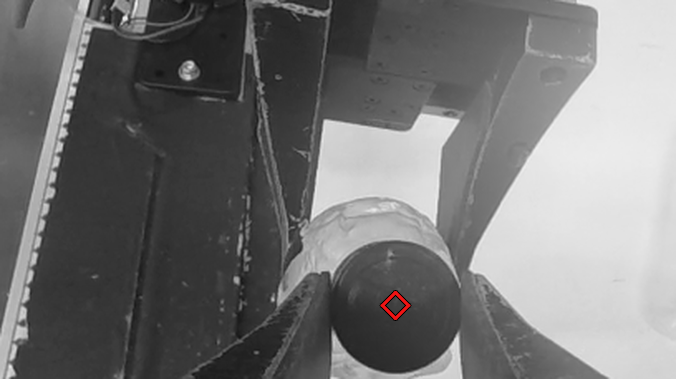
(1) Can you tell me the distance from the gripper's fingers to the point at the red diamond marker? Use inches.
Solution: 0.4 inches.
